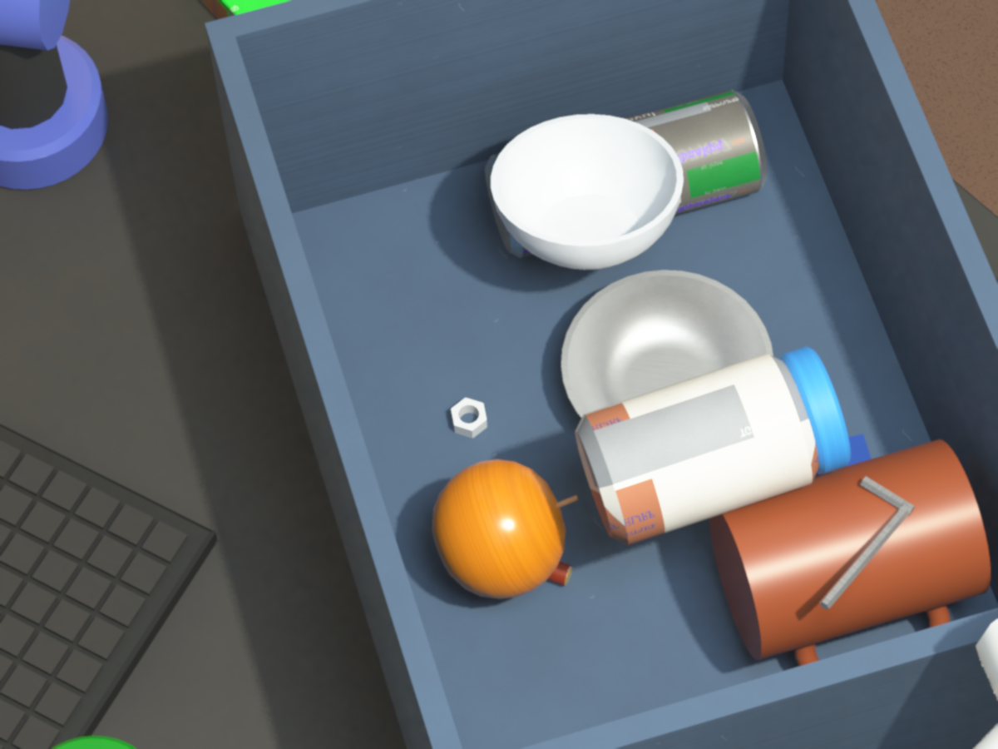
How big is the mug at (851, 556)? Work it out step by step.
True size ~ 12.6 cm
Edge pixels: (725, 594), (980, 519)
Size in the image = sqrt((980 - 725)**2 + (594 - 519)**2) = 266 px
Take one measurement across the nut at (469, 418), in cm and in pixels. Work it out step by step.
True size ~ 2.0 cm
Edge pixels: (465, 398), (473, 437)
Size in the image = sqrt((473 - 465)**2 + (437 - 398)**2) = 40 px
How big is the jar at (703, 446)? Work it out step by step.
True size ~ 11.7 cm
Edge pixels: (589, 485), (837, 402)
Size in the image = sqrt((837 - 589)**2 + (485 - 402)**2) = 262 px
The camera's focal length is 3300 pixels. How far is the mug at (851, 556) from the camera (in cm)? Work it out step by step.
Depth = focal length * true size / size in the image = 3300 * 12.6 / 266 = 156.3 cm
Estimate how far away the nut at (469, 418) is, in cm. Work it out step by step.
Depth = focal length * true size / size in the image = 3300 * 2.0 / 40 = 165.0 cm
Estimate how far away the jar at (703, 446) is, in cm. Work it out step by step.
Depth = focal length * true size / size in the image = 3300 * 11.7 / 262 = 147.4 cm
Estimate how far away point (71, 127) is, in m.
1.669
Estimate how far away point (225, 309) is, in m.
1.657
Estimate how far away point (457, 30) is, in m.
1.580
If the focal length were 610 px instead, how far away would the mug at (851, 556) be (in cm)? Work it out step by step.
Depth = focal length * true size / size in the image = 610 * 12.6 / 266 = 28.9 cm
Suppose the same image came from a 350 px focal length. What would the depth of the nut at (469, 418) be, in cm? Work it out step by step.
Depth = focal length * true size / size in the image = 350 * 2.0 / 40 = 17.5 cm
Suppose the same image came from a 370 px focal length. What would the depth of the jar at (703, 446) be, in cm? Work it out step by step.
Depth = focal length * true size / size in the image = 370 * 11.7 / 262 = 16.5 cm
